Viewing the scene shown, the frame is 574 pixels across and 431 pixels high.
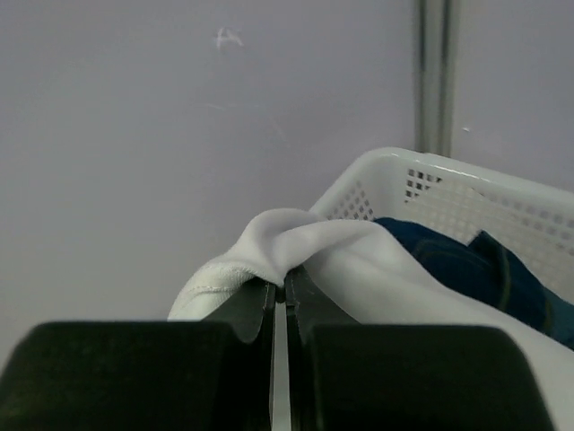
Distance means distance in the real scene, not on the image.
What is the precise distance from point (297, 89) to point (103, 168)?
17.8 cm

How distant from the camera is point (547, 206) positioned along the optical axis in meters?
0.297

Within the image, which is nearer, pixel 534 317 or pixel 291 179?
pixel 534 317

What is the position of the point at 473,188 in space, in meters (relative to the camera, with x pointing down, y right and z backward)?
(-0.030, 0.180, -0.339)

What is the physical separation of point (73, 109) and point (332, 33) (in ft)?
0.697

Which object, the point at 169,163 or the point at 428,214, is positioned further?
the point at 428,214

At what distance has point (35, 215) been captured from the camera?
0.904 ft

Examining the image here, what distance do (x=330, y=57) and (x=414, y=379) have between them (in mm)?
322

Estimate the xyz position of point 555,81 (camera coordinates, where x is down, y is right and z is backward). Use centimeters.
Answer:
(-10.9, 21.1, -27.3)

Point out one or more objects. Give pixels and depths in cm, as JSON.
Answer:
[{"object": "white skirt", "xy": [359, 270], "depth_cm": 16.0}, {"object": "white basket", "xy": [448, 175], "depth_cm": 34.8}]

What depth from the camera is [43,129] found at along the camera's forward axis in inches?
9.51

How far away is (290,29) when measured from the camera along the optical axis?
0.279 metres

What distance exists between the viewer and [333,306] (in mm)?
83

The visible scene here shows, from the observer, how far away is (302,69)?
30.6cm

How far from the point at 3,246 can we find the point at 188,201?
0.151 meters

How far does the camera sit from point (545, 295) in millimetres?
231

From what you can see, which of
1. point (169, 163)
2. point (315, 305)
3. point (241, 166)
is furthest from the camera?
point (241, 166)

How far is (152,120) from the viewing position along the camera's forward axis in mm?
273
